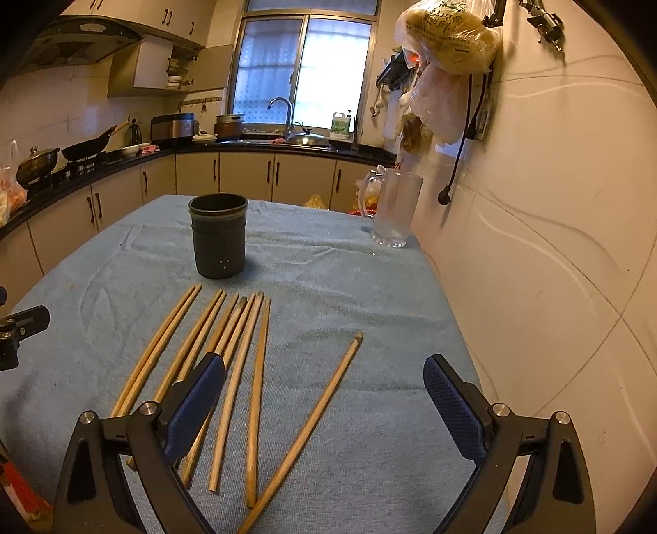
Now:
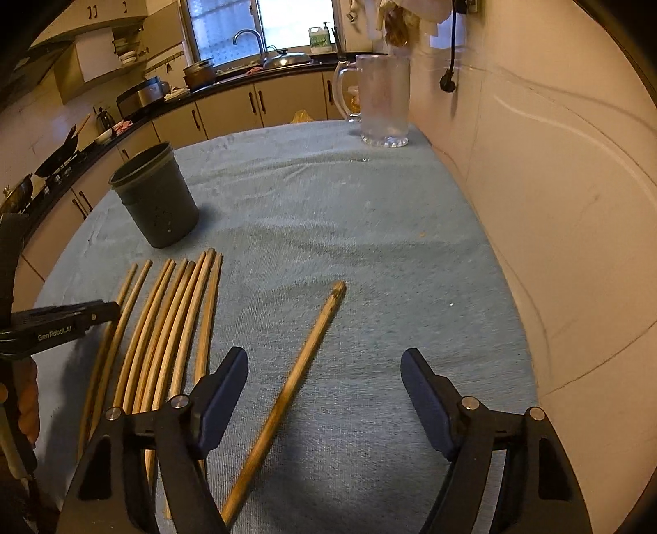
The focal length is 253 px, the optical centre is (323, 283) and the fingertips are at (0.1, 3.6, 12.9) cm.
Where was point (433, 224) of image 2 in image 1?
[420, 307]
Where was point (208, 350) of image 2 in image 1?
[263, 361]
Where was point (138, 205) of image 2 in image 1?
[206, 237]
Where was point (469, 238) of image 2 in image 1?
[443, 319]
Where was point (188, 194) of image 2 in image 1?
[244, 244]
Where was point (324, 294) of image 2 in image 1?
[349, 338]
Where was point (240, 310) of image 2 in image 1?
[288, 339]
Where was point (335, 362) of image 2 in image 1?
[357, 379]
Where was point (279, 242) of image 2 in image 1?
[315, 301]
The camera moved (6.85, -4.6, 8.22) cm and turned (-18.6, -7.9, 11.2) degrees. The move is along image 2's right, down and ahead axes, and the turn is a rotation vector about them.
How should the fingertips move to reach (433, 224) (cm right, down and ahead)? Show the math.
Same point in image 1: (420, 307)
Lens distortion: too large to triangulate
Depth ~ 22.7 cm
Right of the camera ~ 10.8 cm
Down from the camera ~ -5.8 cm
From the fingertips = (right, down, depth) - fingertips = (10.8, -5.8, 22.7) - (0.1, 3.6, 12.9) = (10.7, -9.4, 9.8) cm
Between the fingers? no
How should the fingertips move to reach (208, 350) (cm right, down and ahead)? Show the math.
Same point in image 1: (263, 361)
Lens distortion: too large to triangulate
Depth ~ 17.0 cm
Right of the camera ~ -8.6 cm
Down from the camera ~ 5.0 cm
From the fingertips = (right, down, depth) - fingertips = (-8.6, 5.0, 17.0) - (0.1, 3.6, 12.9) = (-8.7, 1.4, 4.1) cm
Between the fingers? no
